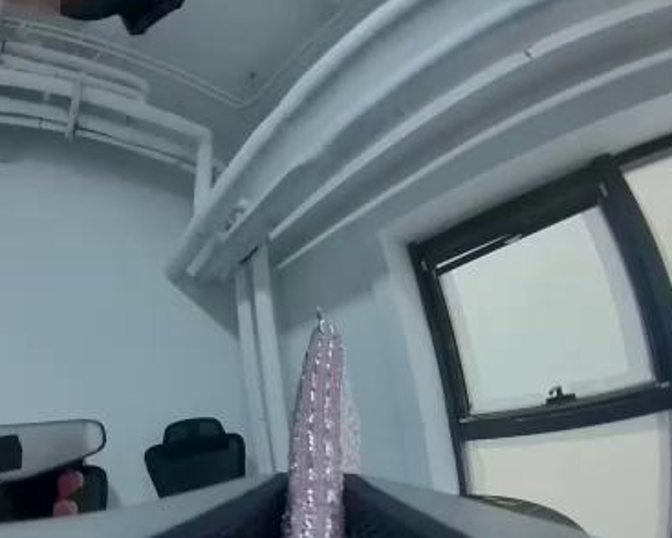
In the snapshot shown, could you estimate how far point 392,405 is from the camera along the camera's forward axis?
992 millimetres

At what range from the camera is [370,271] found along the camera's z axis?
1184mm

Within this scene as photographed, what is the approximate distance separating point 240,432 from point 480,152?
1802 mm

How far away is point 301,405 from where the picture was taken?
0.10m

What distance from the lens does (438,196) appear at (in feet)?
3.42

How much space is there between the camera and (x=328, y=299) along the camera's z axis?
1343 millimetres

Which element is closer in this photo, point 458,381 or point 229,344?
point 458,381

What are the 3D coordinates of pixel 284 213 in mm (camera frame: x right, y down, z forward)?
(-225, -252, 1236)

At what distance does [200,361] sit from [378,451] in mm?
1105

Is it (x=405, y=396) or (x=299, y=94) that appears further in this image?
(x=405, y=396)

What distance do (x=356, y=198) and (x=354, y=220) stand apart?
0.346 feet

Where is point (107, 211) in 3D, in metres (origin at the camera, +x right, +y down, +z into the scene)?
(-1.363, -0.419, 1.404)

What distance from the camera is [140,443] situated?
3.216 feet

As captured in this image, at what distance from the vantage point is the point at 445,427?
3.254 ft

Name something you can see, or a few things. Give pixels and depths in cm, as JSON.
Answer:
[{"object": "scrubber", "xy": [321, 414], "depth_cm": 9.8}]

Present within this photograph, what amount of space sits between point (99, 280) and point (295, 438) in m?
1.68

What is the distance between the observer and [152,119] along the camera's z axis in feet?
4.47

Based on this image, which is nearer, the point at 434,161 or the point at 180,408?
the point at 434,161
